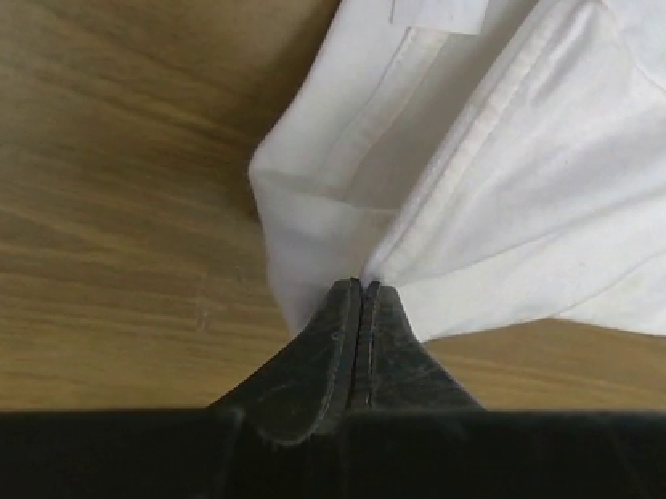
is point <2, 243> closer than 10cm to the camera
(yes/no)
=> no
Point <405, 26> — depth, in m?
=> The camera is 0.154m from point <405, 26>.
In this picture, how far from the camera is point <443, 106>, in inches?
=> 6.4in, roughly.
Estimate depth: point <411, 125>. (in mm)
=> That's 165mm.
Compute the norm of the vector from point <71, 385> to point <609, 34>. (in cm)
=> It's about 18.3cm.
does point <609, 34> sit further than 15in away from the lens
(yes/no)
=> no
